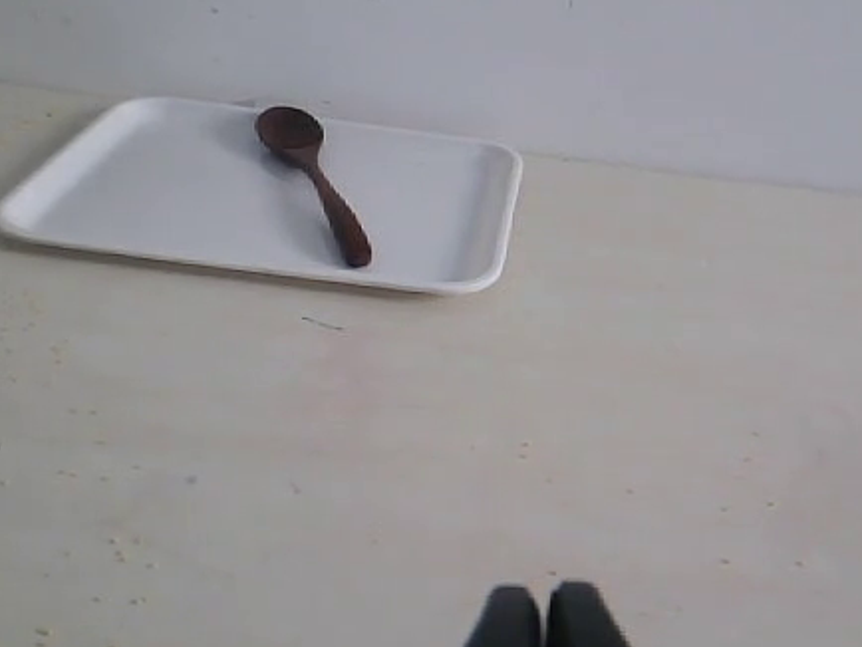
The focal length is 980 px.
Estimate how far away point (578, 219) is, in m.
0.599
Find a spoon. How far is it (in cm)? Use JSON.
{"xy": [312, 179], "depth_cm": 57.4}
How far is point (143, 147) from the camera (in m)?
0.602
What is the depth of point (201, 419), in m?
0.409
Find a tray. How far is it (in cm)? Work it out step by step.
Position in the image: (140, 197)
Edges: (47, 162), (512, 222)
Apparent span = sqrt((512 - 47)^2 + (222 - 162)^2) = 469 px
Physical span: about 26.2 cm
Distance = focal length * physical span / apparent span = 980 * 26.2 / 469 = 54.7 cm
